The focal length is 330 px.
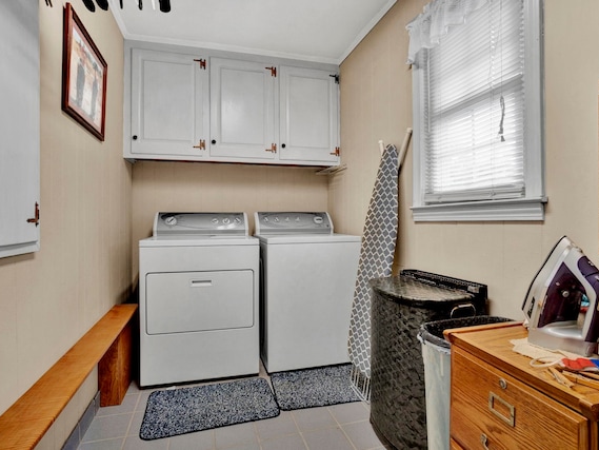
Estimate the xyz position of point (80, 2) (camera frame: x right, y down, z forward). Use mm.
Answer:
(-1078, -1093, 1597)

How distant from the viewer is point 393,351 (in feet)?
5.13

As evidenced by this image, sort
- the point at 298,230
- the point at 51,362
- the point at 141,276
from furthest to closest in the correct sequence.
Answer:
the point at 298,230, the point at 141,276, the point at 51,362

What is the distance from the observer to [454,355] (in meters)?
1.07

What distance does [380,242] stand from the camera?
2168 millimetres

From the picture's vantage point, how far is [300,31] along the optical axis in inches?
101

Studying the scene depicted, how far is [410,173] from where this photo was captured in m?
2.06

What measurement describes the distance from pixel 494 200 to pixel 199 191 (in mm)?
2429

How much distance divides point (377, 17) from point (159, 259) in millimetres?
2305

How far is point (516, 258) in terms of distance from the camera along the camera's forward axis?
1.36 meters

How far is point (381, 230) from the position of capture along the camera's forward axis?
7.13 ft

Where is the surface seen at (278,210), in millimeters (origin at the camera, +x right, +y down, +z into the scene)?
(-212, -147, 3286)

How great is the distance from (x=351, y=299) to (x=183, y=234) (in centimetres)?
151

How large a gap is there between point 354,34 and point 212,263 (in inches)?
82.9

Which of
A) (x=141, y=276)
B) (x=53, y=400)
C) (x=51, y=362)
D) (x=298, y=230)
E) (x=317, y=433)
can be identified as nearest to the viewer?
(x=53, y=400)

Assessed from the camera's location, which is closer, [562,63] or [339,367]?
[562,63]

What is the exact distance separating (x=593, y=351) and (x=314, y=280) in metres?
1.75

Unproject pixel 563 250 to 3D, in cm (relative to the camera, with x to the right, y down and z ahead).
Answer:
(79, 8, 99)

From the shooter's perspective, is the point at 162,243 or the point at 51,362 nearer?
the point at 51,362

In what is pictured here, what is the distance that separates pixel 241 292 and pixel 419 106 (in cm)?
170

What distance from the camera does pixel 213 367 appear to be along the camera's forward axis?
7.68 feet

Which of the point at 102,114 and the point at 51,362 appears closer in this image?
the point at 51,362

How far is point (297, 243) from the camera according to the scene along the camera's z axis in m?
2.46
